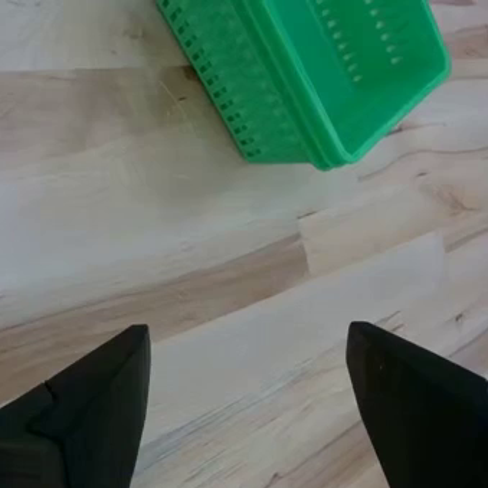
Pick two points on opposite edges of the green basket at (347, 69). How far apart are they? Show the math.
Physical size: about 12.2 cm
Edge pixels: (205, 84), (438, 84)
Apparent size = 438 - 205 = 233 px
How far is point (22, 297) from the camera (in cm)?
19.4
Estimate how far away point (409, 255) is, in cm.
34.2
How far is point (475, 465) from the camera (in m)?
0.062
